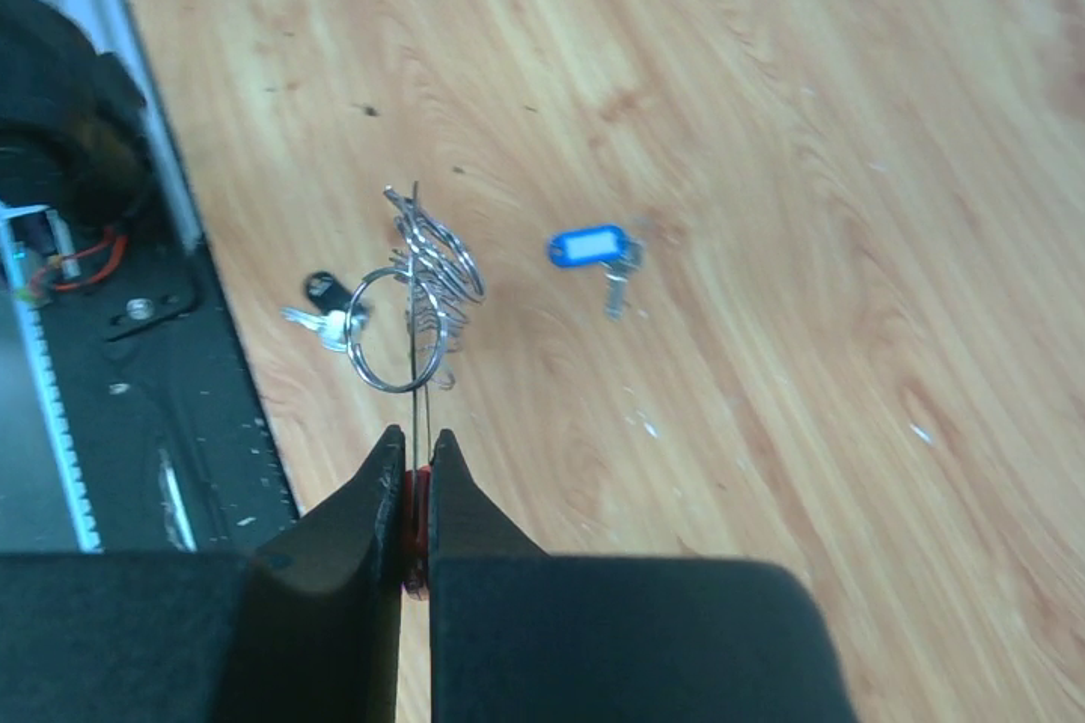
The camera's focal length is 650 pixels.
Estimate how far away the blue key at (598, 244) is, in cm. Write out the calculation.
True size ≈ 4.9 cm
Edges: (548, 252), (627, 240)
Size in the image = √((627 − 548)² + (252 − 240)²) = 80 px
Distance from the camera = focal length × true size / size in the image = 650 × 4.9 / 80 = 39.8 cm
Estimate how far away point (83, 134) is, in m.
0.320
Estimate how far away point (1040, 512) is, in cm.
35.7
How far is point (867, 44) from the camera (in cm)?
41.5
